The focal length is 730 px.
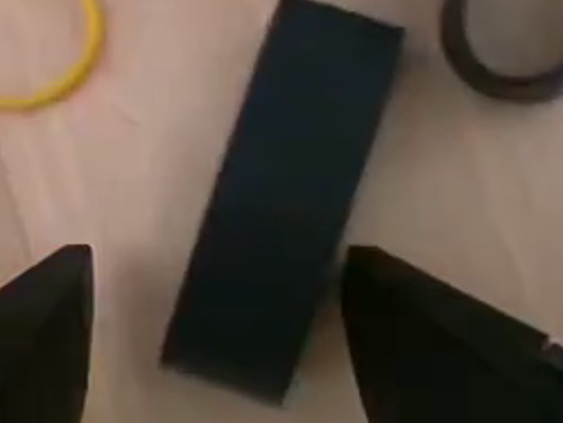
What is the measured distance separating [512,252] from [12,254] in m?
0.078

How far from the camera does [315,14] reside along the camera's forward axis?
0.106 metres

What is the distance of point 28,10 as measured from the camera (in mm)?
121

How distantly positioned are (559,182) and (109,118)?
0.228 feet

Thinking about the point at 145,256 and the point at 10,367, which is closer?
the point at 10,367

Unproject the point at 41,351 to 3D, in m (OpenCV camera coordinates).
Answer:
(-0.025, 0.014, 0.073)

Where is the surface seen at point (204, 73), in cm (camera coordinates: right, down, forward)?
(-1.3, -2.3, 11.9)

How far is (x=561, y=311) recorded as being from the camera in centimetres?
11.5

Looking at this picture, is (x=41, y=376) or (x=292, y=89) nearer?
(x=41, y=376)

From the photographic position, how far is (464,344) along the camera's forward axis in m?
0.079

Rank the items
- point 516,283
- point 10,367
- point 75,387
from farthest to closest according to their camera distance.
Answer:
point 516,283 → point 75,387 → point 10,367

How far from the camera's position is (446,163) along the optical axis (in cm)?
11.6

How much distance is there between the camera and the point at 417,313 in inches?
3.45

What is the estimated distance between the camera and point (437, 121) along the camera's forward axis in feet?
0.383

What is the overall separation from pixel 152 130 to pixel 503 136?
0.176 feet

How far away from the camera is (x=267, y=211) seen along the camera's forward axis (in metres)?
0.106
